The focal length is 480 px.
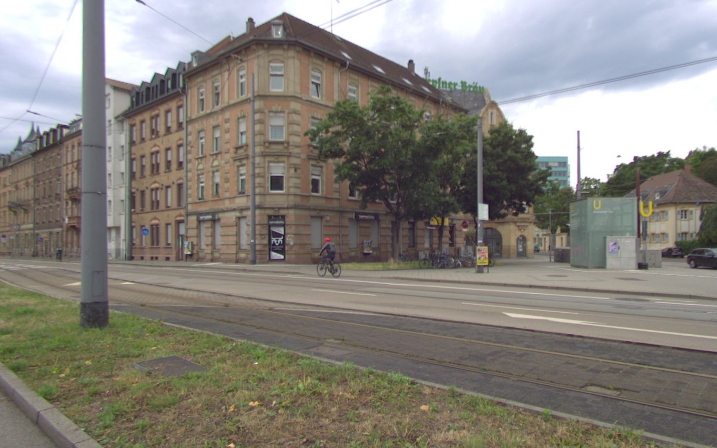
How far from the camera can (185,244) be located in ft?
133

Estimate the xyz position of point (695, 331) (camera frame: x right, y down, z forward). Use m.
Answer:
(5.69, 1.76, 7.69)

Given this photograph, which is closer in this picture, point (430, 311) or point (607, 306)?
point (430, 311)

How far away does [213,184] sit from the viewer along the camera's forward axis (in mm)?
38470

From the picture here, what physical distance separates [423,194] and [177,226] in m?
23.3

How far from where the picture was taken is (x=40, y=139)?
235ft

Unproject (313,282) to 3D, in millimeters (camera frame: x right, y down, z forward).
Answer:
(-1882, 2390, 20180)

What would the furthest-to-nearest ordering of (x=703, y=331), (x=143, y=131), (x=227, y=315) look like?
1. (x=143, y=131)
2. (x=227, y=315)
3. (x=703, y=331)

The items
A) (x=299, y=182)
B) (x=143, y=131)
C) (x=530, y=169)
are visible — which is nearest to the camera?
(x=299, y=182)

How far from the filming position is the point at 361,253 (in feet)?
127

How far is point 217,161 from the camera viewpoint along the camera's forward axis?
3781 centimetres

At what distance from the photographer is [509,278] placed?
19.5 m

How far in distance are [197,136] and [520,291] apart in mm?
32241

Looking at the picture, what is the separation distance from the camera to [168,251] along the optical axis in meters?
43.1

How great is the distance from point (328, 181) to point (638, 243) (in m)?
21.1

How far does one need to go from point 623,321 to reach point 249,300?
9.24m

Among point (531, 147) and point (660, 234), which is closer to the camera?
point (531, 147)

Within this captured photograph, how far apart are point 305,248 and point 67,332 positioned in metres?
26.6

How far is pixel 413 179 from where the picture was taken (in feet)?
98.0

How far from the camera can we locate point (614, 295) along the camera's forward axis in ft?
46.7

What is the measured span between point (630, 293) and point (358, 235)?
83.9 ft

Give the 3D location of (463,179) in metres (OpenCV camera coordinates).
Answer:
(8.54, -3.50, 38.19)

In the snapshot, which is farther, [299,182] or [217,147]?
[217,147]
